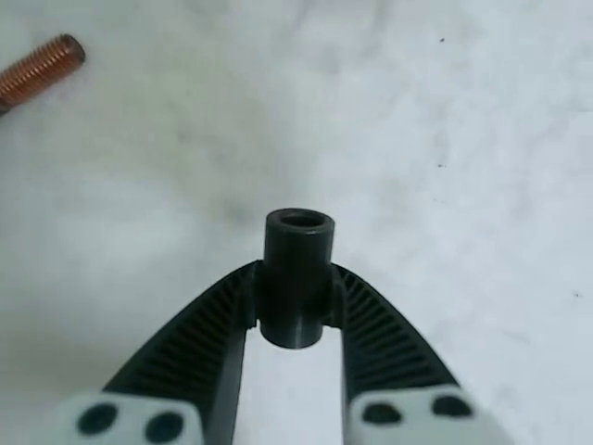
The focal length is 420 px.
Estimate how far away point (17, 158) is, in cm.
14.1
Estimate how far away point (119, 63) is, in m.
0.13
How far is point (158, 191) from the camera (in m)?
0.14
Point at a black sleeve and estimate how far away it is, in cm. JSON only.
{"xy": [298, 243], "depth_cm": 11.1}
